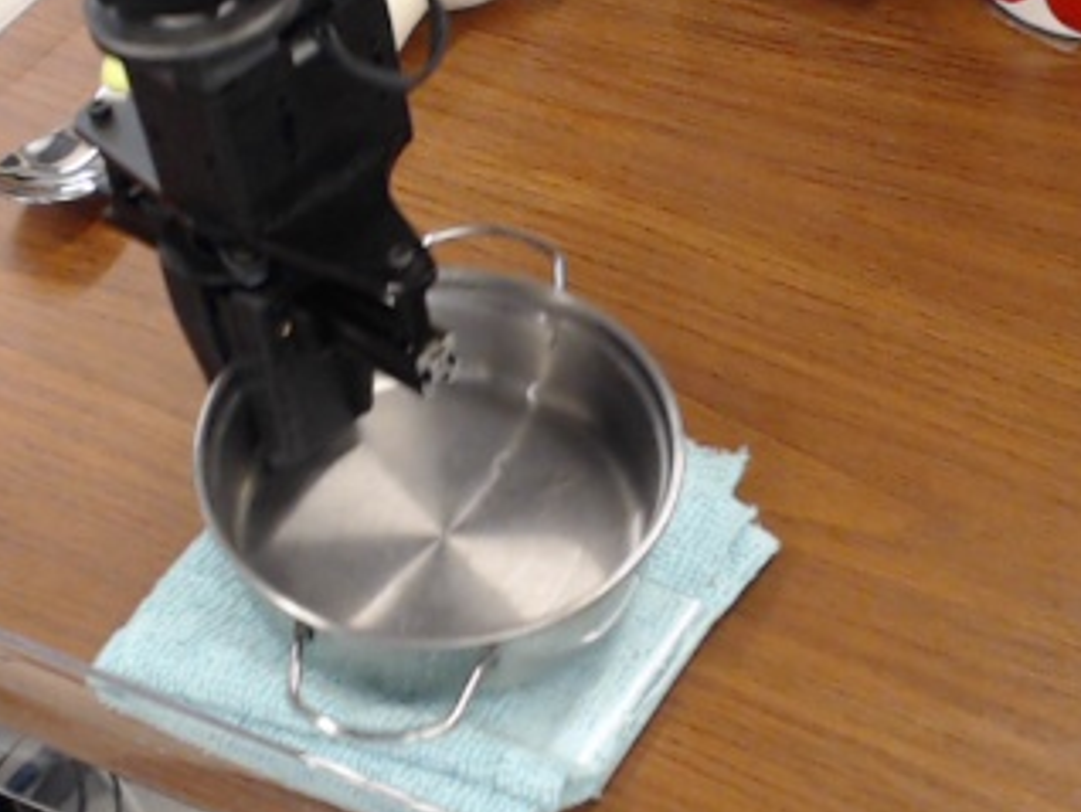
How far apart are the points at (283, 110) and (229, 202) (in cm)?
2.1
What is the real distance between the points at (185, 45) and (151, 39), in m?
0.006
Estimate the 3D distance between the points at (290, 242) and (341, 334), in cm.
2.5
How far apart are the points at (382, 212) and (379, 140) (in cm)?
2.4
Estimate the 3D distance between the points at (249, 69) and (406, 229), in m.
0.041
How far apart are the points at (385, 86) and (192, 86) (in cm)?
4.5
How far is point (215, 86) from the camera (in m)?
0.379
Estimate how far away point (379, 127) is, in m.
0.415
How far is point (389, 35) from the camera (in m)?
0.407
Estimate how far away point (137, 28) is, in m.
0.372
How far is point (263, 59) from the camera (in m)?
0.385
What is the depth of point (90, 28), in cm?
37.6
